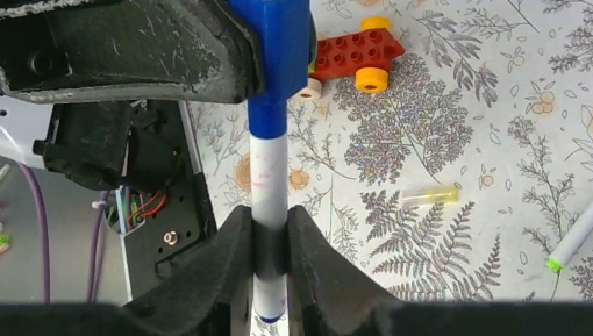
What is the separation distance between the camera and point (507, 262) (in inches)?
13.80

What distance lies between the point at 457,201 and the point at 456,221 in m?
0.015

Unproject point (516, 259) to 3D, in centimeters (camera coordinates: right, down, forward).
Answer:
(14.9, 6.2, 34.8)

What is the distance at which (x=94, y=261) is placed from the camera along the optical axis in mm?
574

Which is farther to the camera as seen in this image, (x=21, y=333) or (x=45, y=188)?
(x=45, y=188)

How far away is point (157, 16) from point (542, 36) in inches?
13.89

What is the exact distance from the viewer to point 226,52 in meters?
0.094

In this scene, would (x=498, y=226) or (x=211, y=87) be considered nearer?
(x=211, y=87)

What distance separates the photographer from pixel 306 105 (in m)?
0.475

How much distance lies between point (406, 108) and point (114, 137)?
0.832 feet

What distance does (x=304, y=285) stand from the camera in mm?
89

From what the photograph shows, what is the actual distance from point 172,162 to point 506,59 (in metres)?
0.331

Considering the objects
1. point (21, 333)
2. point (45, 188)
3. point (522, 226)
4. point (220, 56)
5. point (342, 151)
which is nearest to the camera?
point (21, 333)

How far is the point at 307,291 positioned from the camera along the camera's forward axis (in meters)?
0.085

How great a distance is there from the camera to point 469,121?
15.32 inches

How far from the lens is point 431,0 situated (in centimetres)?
43.3

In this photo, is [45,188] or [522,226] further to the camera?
[45,188]

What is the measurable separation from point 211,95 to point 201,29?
0.045 feet

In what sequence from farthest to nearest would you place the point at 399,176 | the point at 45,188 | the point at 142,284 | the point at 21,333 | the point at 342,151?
1. the point at 45,188
2. the point at 142,284
3. the point at 342,151
4. the point at 399,176
5. the point at 21,333

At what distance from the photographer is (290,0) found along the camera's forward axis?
3.69 inches

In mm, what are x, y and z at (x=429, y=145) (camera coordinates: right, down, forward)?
(104, -18, 400)

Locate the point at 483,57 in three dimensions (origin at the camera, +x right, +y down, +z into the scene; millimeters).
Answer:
(145, -87, 396)
